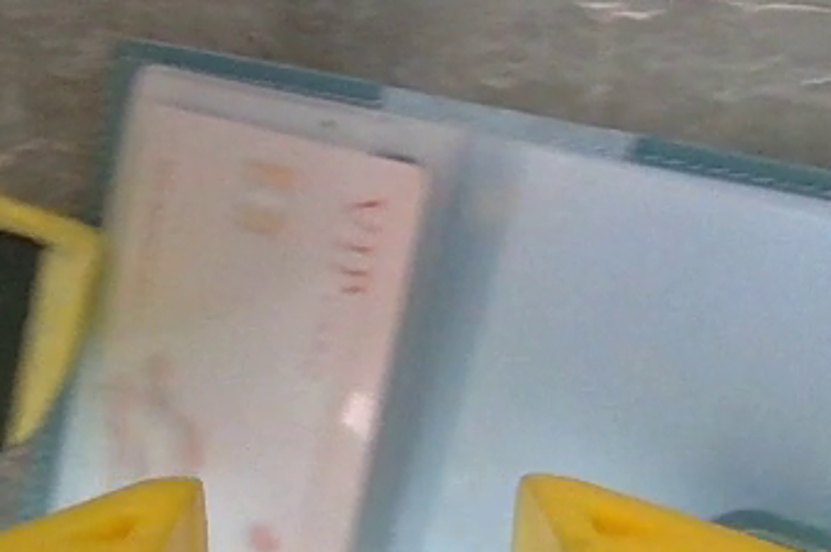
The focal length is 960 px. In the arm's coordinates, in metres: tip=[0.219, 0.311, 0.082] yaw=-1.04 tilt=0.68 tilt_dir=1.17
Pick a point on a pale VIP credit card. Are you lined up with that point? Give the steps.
Pale VIP credit card: pixel (262, 243)
Going straight down, the gripper lands at: (535, 412)
Gap right in the picture ≈ -0.041 m
Gap up in the picture ≈ 0.027 m
Picture right, in the arm's axes = (cos(yaw), sin(yaw)) = (cos(-1.04), sin(-1.04)) = (0.506, -0.862)
Picture up, in the arm's axes = (-sin(yaw), cos(yaw)) = (0.862, 0.506)
Move = gap right · picture right + gap up · picture up = -0.041 · (0.506, -0.862) + 0.027 · (0.862, 0.506) = (0.003, 0.049) m
Goal = tip + move = (0.219, 0.311) + (0.003, 0.049) = (0.222, 0.360) m
Length of the move = √(0.003² + 0.049²) = 0.049 m
Lined up (within 0.02 m)? 0.049 ≥ 0.02, so no
